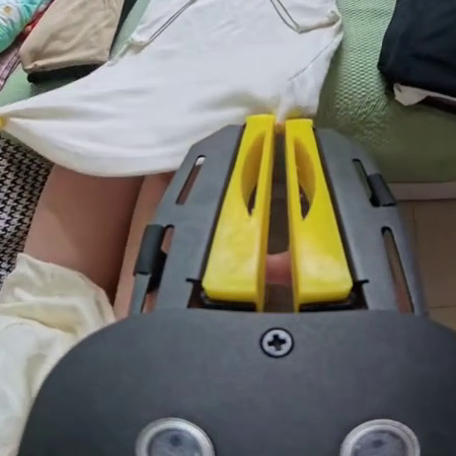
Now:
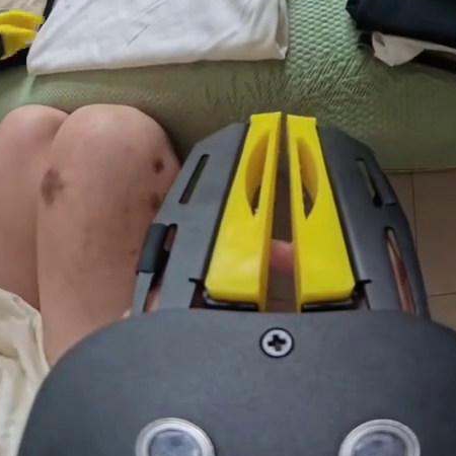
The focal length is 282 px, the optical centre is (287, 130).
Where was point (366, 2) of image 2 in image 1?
[391, 64]
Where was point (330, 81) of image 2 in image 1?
[365, 114]
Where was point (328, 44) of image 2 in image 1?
[365, 89]
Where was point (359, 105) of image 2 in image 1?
[384, 132]
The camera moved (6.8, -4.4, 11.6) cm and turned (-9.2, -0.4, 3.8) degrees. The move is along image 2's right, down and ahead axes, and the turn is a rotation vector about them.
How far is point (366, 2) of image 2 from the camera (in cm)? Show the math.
In image 1: (391, 64)
Lens distortion: too large to triangulate
Depth by eye ≈ 22.3 cm
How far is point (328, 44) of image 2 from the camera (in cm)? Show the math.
In image 1: (365, 89)
Lens distortion: small
Corrected for the turn = (365, 89) rotated by (9.2, 0.4, -3.8) degrees = (366, 36)
Parallax in x = 366 − 328 = 38 px
Pixels from centre = 366 − 287 = 79 px
Depth = (focal length × move right − pixels from centre × move ahead) ÷ parallax = (282 × 6.8 − 79 × 11.6) ÷ 38 = (1917.6 − 916.4) ÷ 38 = 1001.2 ÷ 38 = 26.3 cm
